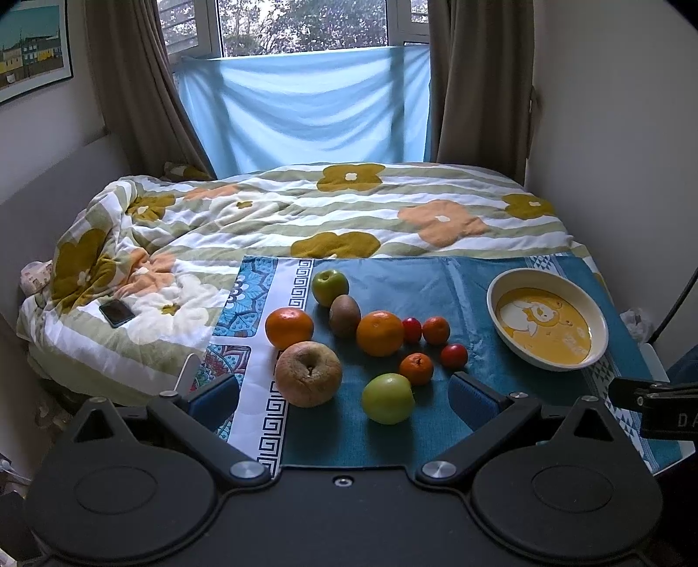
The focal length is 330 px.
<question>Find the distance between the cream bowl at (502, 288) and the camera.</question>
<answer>462 mm</answer>
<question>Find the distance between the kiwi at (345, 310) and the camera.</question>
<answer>418 mm</answer>
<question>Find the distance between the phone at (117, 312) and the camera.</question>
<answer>783 mm</answer>
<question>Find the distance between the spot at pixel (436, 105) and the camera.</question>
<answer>1361 mm</answer>
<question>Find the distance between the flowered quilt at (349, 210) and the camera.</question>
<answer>1094 mm</answer>
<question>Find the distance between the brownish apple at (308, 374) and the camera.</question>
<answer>326 mm</answer>
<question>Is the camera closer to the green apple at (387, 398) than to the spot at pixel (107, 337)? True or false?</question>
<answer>true</answer>
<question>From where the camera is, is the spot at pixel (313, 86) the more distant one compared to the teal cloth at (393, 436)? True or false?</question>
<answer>true</answer>
